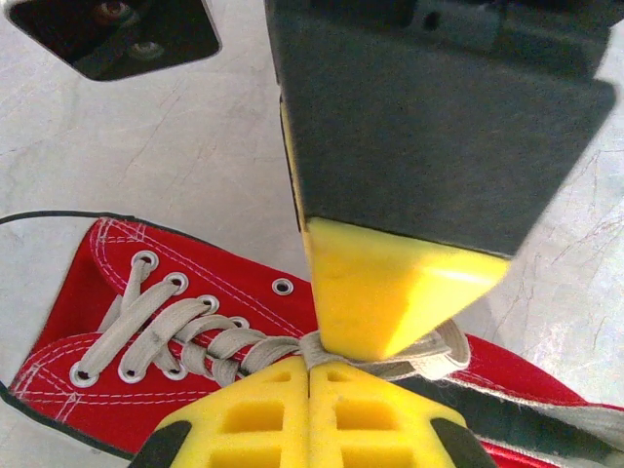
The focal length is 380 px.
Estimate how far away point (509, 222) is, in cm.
6.1
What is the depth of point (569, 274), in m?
0.194
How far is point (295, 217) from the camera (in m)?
0.201
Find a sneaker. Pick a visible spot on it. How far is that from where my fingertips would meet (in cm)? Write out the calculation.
Where the fingertips would meet: pixel (309, 380), depth ≈ 9.3 cm
Sneaker: pixel (131, 317), depth ≈ 13.6 cm
Forward = object depth - fingertip depth = 13.6 - 9.3 = 4.3 cm
Right of the fingertips ≈ -6.3 cm
Down from the fingertips ≈ -0.6 cm
Distance = √(forward² + right² + down²) = √(4.3² + (-6.3)² + (-0.6)²) = 7.7 cm
